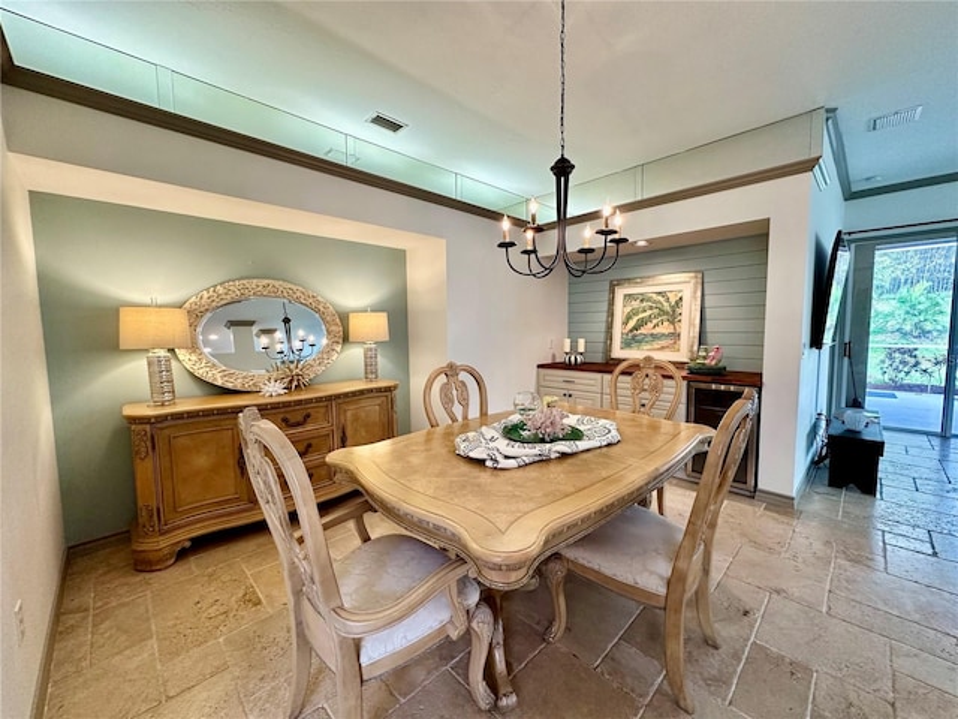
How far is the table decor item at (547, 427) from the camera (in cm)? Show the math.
Opposite edges: (502, 434), (578, 427)
True size ≈ 36.2 cm
Size in the image = √((578 − 502)² + (434 − 427)²) = 76 px
Focal length ≈ 380 px
Depth = focal length × true size / size in the image = 380 × 36.2 / 76 = 181.0 cm
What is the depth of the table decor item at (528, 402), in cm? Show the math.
Opposite edges: (513, 402), (541, 402)
True size ≈ 15.3 cm
Size in the image = 541 − 513 = 28 px
Depth = focal length × true size / size in the image = 380 × 15.3 / 28 = 207.6 cm
